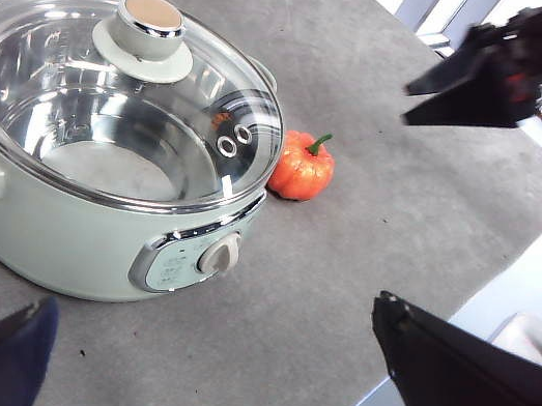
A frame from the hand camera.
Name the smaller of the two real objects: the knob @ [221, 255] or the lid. the knob
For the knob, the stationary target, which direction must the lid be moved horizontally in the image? right
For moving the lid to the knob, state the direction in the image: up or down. down
